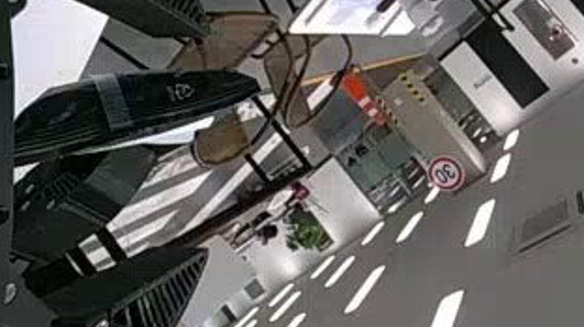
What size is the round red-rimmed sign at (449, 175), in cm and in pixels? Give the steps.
Physical size: about 43.2 cm
Edges: (434, 160), (459, 185)
Size in pixels = sqrt((459 - 434)^2 + (185 - 160)^2) = 35 px
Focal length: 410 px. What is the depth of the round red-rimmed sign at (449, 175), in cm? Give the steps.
Distance = focal length * physical size / size in pixels = 410 * 43.2 / 35 = 506.1 cm
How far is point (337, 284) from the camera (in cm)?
739.5
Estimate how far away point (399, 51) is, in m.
6.76
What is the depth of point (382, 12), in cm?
149.3
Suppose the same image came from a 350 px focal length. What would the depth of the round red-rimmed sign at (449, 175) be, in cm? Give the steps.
Distance = focal length * physical size / size in pixels = 350 * 43.2 / 35 = 432.0 cm
